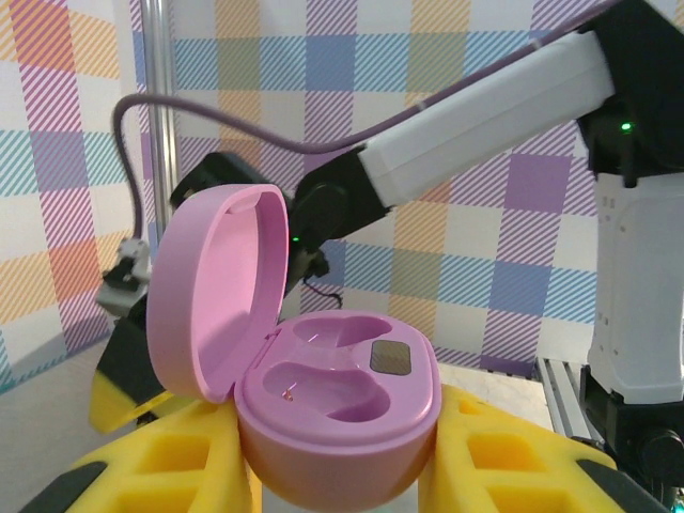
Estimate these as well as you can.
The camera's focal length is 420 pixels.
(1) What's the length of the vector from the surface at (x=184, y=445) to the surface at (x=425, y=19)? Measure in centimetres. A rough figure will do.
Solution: about 72 cm
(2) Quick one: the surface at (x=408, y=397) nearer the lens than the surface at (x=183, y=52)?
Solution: yes
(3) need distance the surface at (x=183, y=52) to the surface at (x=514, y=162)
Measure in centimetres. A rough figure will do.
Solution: about 63 cm
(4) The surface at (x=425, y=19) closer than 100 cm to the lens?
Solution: yes
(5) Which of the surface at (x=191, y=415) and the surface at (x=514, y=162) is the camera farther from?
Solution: the surface at (x=514, y=162)
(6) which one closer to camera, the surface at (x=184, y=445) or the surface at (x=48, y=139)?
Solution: the surface at (x=184, y=445)
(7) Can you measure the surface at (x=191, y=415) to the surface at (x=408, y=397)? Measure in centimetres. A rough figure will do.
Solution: about 4 cm
